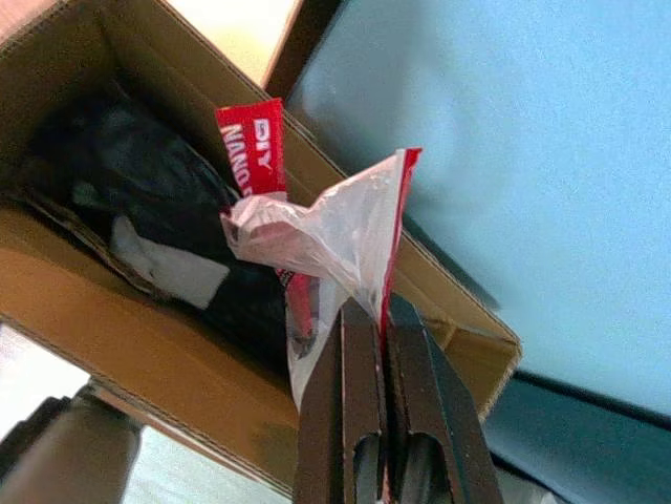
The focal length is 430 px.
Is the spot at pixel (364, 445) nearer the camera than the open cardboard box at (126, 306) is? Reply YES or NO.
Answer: YES.
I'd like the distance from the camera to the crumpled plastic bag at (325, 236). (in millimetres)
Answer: Around 109 millimetres.
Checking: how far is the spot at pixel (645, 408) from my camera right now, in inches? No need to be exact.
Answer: Around 13 inches.
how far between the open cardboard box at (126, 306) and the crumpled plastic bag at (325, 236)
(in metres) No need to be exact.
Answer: Around 0.28 metres.
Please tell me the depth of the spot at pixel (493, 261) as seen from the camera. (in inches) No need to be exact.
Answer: Around 13 inches.
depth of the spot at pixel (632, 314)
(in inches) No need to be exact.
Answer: Around 11 inches.
